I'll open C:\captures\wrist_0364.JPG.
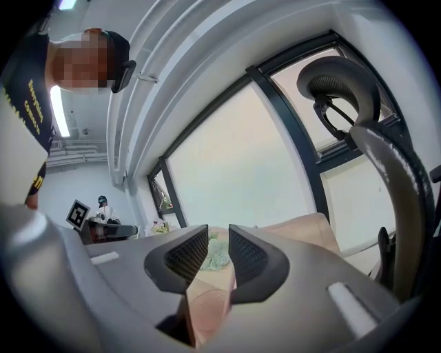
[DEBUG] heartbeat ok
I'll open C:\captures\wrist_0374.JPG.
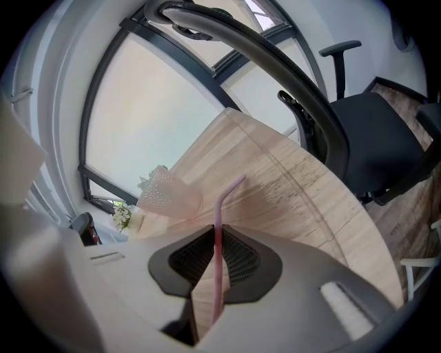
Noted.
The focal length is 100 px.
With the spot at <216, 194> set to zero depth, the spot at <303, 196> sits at -10 centimetres.
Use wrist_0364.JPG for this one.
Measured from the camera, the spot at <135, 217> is 203 centimetres away.
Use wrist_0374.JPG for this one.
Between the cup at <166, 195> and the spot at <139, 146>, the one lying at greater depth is the spot at <139, 146>.
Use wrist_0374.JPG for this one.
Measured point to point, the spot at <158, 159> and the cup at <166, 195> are 100 centimetres apart.
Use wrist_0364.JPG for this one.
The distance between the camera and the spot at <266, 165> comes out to 77 centimetres.
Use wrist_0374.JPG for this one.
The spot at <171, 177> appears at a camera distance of 16 centimetres.
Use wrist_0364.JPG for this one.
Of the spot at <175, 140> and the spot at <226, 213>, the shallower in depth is the spot at <226, 213>.
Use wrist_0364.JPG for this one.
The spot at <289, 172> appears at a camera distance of 67 centimetres.
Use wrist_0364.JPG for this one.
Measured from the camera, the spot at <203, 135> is 109 centimetres away.
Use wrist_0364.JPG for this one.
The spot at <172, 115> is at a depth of 86 centimetres.
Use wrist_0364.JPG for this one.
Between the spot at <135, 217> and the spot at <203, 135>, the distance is 259 centimetres.
